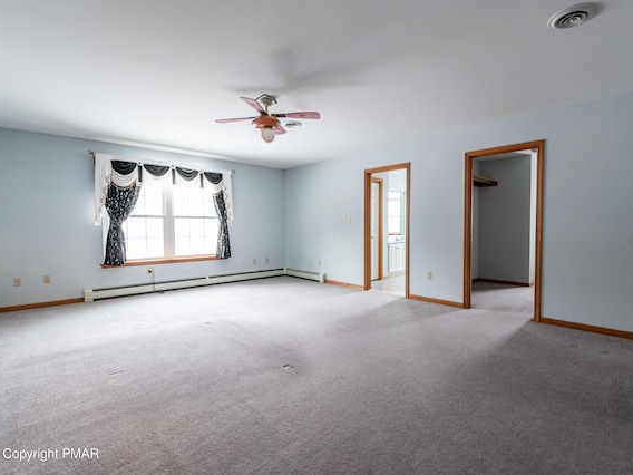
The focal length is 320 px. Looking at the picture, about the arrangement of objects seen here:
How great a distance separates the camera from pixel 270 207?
7.27 m

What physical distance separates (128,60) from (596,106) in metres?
4.58

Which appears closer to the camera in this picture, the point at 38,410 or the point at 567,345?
the point at 38,410

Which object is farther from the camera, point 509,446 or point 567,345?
point 567,345

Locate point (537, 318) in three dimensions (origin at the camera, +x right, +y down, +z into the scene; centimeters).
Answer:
(263, 96, 386)

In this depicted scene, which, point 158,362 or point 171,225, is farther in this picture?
point 171,225

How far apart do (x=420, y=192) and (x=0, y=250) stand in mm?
5930

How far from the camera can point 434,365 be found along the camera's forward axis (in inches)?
106

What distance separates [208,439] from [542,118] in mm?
4578

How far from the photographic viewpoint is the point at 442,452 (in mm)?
1669

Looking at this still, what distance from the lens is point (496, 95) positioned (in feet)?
10.9

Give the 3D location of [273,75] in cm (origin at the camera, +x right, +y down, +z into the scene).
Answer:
(-38, -142, 283)

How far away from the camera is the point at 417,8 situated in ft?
6.45

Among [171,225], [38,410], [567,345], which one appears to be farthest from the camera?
[171,225]

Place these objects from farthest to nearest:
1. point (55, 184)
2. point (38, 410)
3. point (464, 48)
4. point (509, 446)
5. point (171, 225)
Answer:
1. point (171, 225)
2. point (55, 184)
3. point (464, 48)
4. point (38, 410)
5. point (509, 446)

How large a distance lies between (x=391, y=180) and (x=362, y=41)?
550cm

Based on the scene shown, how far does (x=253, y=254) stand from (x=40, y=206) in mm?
3608

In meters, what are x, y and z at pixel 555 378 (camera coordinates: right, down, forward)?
(1.81, 1.07, 2.46)

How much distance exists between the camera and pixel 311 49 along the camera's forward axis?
2.44 meters

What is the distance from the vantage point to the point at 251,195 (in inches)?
273

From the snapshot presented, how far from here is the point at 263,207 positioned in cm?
714

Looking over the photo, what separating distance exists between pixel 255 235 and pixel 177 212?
1.69 metres

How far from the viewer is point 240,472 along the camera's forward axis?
1.53 metres
